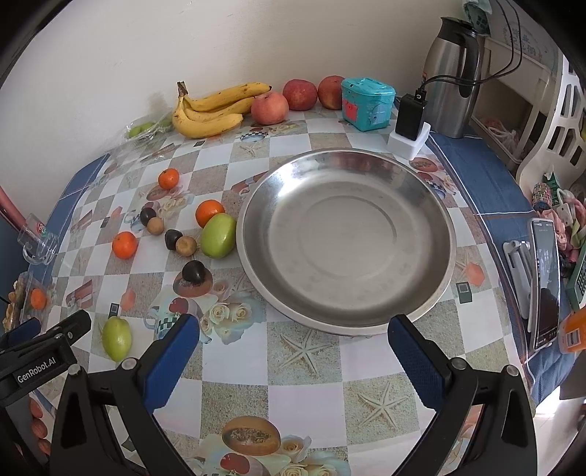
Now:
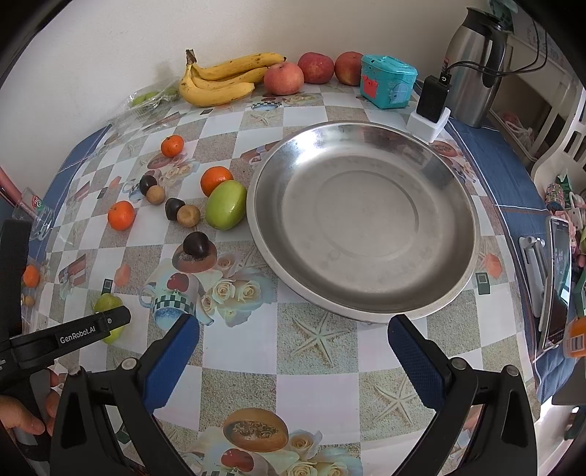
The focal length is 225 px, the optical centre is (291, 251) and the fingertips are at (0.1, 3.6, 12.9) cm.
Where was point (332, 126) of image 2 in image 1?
[313, 156]
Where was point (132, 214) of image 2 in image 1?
[134, 244]
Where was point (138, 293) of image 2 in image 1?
[142, 316]
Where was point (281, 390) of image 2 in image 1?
[272, 399]
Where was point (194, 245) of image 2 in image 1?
[192, 273]
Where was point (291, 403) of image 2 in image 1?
[282, 411]
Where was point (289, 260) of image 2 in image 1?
[275, 283]
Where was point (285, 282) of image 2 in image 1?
[271, 304]
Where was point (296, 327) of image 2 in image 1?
[284, 342]
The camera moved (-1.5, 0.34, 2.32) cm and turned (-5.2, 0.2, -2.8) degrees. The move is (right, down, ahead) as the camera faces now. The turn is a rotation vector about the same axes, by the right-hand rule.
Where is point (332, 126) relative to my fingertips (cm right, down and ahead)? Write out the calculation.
In image 1: (313, 156)
Lens distortion: too large to triangulate
Depth: about 23.3 cm
Right of the camera: about 4.8 cm
Down from the camera: about -14.7 cm
Offset = (right, down, depth) - fingertips = (4.8, -14.7, 23.3) - (0.1, 3.6, 12.9) = (4.7, -18.3, 10.4) cm
If I closed now, would that point be between the fingertips? no
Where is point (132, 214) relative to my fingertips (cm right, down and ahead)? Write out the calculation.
In image 1: (134, 244)
Lens distortion: too large to triangulate
Depth: about 23.0 cm
Right of the camera: about -20.3 cm
Down from the camera: about -4.8 cm
Offset = (right, down, depth) - fingertips = (-20.3, -4.8, 23.0) - (0.1, 3.6, 12.9) = (-20.4, -8.4, 10.1) cm
If I closed now, would that point be between the fingertips? no
